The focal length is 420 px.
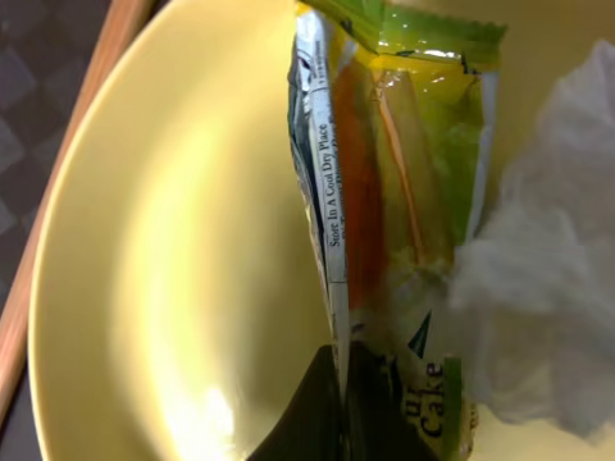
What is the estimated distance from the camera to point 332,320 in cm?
8.1

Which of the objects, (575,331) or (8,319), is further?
(8,319)

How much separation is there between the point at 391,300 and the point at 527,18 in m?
0.076

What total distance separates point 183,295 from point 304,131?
1.98 inches

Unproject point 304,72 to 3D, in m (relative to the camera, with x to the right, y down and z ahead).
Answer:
(0.000, -0.030, 0.080)

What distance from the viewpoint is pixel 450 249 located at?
90 mm

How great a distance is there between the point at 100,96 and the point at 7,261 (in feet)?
0.174

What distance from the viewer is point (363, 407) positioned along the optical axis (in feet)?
0.221

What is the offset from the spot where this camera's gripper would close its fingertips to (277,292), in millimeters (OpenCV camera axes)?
(-13, -19, 8)

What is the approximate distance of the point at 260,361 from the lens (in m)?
0.103

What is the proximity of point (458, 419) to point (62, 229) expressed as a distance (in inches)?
3.75

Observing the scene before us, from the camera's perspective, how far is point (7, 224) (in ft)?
0.360

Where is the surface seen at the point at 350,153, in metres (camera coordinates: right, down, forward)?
(0.009, -0.016, 0.087)

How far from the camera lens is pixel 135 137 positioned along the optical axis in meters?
0.096

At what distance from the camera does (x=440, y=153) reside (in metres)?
0.090

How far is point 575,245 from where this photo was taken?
8.8cm

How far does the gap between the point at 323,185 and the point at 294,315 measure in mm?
37

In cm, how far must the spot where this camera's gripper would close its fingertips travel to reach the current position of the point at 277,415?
1.9

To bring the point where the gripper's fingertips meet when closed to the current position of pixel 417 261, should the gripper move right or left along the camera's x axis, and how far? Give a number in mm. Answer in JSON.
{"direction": "right", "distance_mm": 18}

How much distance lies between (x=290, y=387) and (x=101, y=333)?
0.151 ft

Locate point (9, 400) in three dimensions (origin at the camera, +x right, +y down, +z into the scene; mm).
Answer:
(-76, 43, 110)

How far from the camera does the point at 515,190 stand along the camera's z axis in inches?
3.65
